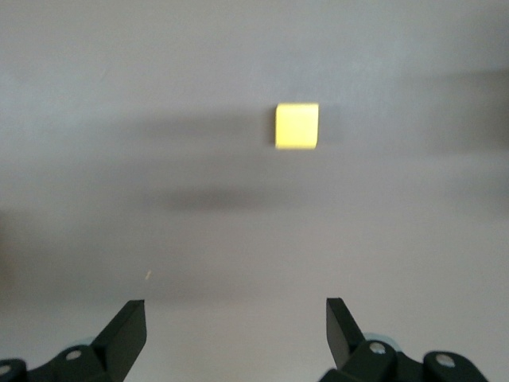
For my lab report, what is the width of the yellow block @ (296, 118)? Roughly 50mm.
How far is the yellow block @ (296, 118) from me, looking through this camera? Its depth is about 366mm.
